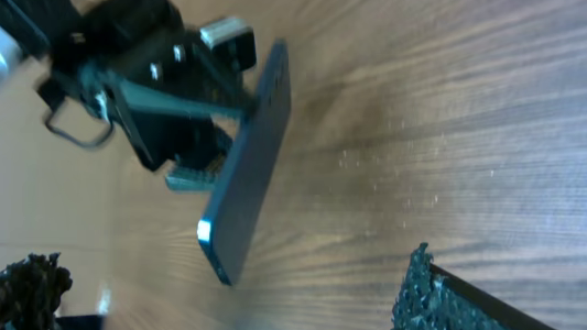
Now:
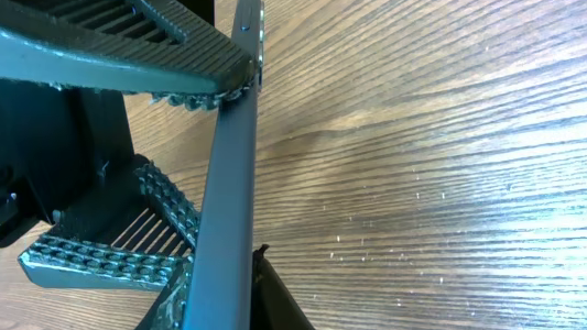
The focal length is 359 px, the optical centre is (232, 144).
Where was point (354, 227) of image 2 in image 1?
[353, 145]
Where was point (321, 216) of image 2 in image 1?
[335, 140]
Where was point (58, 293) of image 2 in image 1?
[167, 206]
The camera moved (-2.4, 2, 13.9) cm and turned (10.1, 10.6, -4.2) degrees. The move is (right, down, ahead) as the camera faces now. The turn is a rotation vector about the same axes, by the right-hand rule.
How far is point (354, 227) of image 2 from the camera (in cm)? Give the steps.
In image 1: (353, 145)
Lens distortion: small
Without the rotation = (353, 145) rotated by (-10.1, -10.6, 4.2) degrees = (281, 214)
Parallax in x = 281 - 354 = -73 px
Pixels from centre = 281 - 232 = 49 px
Depth = (focal length × move right - pixels from centre × move ahead) / parallax = (359 × (-2.4) - 49 × 13.9) / (-73) = (-861.6 - 681.1) / (-73) = -1542.7 / (-73) = 21.1 cm
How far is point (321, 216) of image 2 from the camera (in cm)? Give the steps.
In image 1: (335, 140)
Lens distortion: small
Without the rotation = (335, 140) rotated by (-10.1, -10.6, 4.2) degrees = (265, 208)
Parallax in x = 265 - 321 = -56 px
Pixels from centre = 265 - 232 = 33 px
Depth = (focal length × move right - pixels from centre × move ahead) / parallax = (359 × (-2.4) - 33 × 13.9) / (-56) = (-861.6 - 458.7) / (-56) = -1320.3 / (-56) = 23.6 cm
